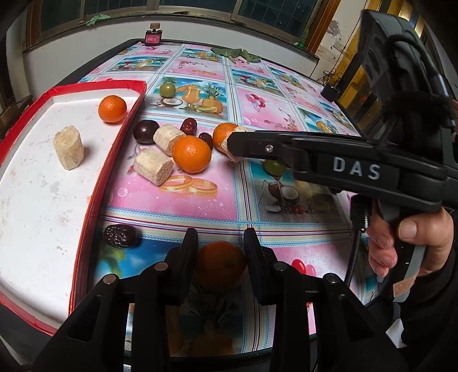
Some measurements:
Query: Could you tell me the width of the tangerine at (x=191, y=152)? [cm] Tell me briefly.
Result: A gripper closing on the tangerine at (x=191, y=152) needs an opening of about 4cm.
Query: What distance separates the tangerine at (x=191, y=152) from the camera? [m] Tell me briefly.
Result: The tangerine at (x=191, y=152) lies at roughly 0.15m from the camera.
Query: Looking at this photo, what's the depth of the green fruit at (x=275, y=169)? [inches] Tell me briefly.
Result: The green fruit at (x=275, y=169) sits 7in from the camera.
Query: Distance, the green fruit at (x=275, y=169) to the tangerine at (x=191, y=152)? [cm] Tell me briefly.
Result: Between the green fruit at (x=275, y=169) and the tangerine at (x=191, y=152), the distance is 10cm.
